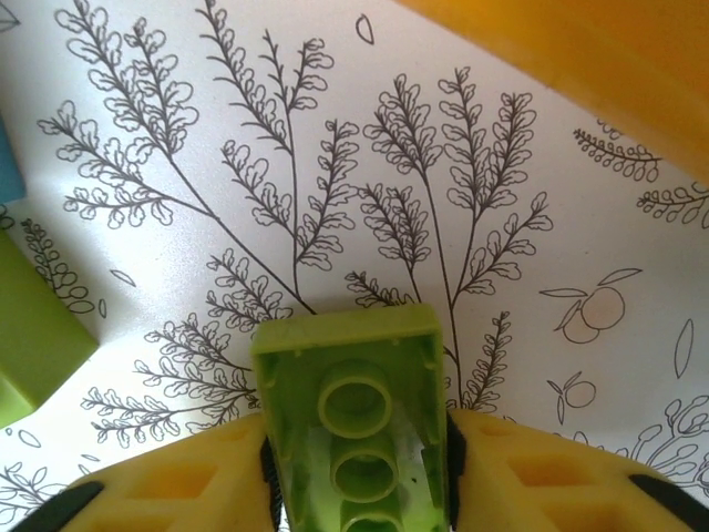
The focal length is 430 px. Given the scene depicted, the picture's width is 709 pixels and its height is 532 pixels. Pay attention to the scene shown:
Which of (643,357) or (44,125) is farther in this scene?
(643,357)

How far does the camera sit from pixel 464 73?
0.230 ft

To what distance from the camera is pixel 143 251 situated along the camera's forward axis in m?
0.078

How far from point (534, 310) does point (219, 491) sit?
6.4cm

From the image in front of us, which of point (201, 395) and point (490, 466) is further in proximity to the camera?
point (201, 395)

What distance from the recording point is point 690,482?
0.103 m

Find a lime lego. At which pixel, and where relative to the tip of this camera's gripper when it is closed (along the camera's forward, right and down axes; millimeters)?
(355, 366), offset (-19, -2, -18)

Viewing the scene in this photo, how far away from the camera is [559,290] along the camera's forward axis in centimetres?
8.4

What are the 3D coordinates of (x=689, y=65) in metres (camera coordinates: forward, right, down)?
(0.071, 0.055, -0.033)

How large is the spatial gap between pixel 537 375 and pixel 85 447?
0.321 ft

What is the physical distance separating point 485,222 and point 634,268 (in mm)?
32

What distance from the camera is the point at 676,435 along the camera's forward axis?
0.322 ft

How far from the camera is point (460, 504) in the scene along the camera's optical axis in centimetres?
7.8

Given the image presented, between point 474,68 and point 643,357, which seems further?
point 643,357

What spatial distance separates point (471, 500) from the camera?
71 millimetres

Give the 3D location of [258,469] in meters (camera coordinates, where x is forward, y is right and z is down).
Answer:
(0.071, -0.016, 0.034)

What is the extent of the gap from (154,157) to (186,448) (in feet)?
0.162

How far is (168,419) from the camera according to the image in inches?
3.56
